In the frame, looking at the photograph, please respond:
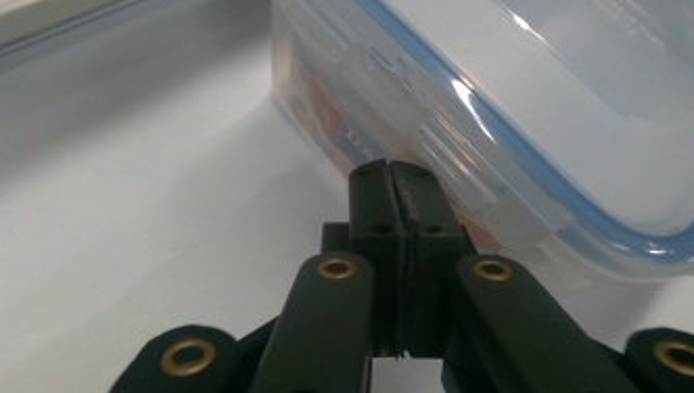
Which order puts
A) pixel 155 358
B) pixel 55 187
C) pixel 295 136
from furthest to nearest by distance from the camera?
pixel 295 136 → pixel 55 187 → pixel 155 358

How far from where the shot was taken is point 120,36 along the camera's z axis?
0.531 ft

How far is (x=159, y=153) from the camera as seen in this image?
0.143m

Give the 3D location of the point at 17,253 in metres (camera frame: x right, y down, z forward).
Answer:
(-0.087, 0.015, 0.121)

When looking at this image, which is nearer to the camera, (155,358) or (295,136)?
(155,358)

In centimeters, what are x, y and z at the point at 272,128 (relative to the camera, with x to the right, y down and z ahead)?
(-2.5, -2.3, 15.4)

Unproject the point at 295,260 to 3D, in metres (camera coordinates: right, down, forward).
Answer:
(-0.015, 0.019, 0.133)

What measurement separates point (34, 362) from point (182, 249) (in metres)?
0.043

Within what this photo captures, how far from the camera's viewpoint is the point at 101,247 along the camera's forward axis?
0.126m

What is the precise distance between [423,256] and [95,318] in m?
0.089

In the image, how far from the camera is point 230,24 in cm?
17.4

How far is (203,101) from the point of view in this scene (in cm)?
15.5

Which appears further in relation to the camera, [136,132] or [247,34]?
[247,34]

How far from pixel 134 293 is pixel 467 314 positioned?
92mm

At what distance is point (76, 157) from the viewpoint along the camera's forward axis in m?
0.137

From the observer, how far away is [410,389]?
12.1 cm

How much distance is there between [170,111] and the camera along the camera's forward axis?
151 mm

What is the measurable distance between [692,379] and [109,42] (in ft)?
0.592

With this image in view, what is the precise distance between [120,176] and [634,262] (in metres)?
0.134

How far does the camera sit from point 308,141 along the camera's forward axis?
15.5cm

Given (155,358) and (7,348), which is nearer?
(155,358)

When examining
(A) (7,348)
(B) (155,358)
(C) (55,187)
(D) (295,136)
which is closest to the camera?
(B) (155,358)

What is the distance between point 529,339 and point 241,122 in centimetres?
12.0
